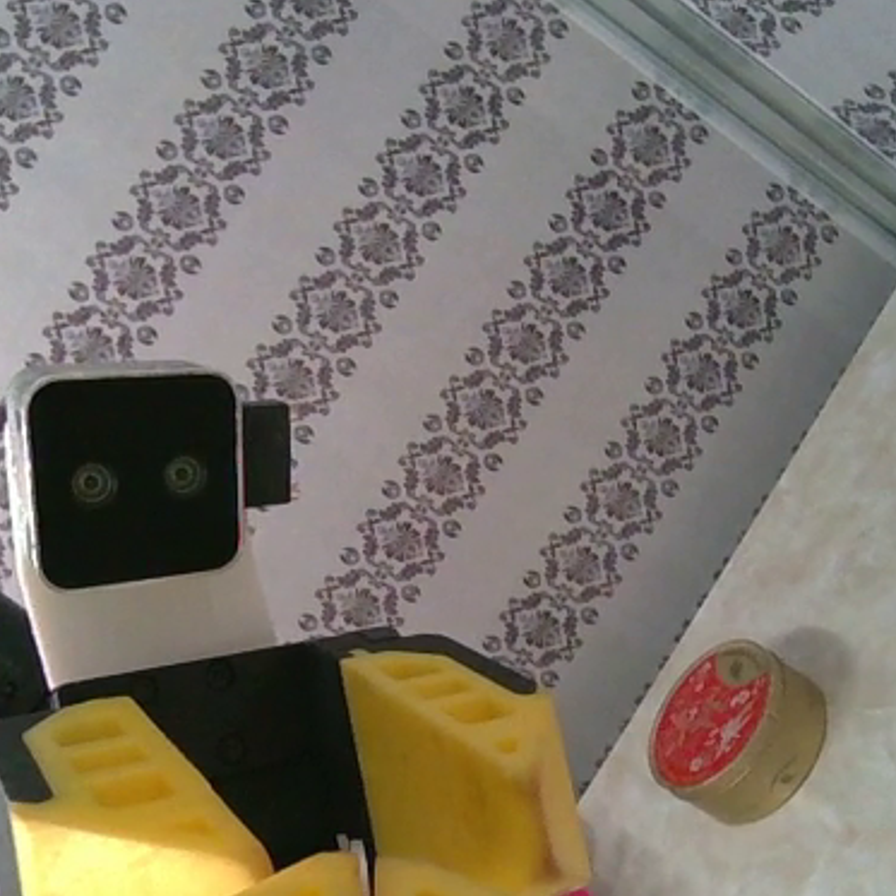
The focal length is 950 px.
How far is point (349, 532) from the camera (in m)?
0.723
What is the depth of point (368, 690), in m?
0.172
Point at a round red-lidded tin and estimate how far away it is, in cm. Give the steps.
Pixel: (738, 731)
Endpoints: (693, 803), (785, 665)
Size in the image = √((785 − 693)² + (803 − 665)²) = 166 px
Actual size ≈ 9.0 cm
Distance = focal length × actual size / size in the image = 950 × 9.0 / 166 = 51.5 cm
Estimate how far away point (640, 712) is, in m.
0.684
